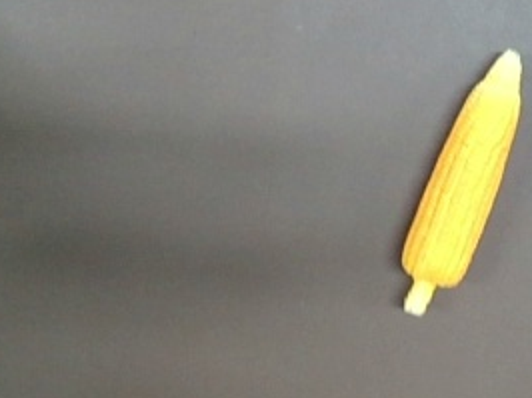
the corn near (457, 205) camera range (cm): 56.1
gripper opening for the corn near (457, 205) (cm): 4.6
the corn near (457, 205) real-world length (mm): 209
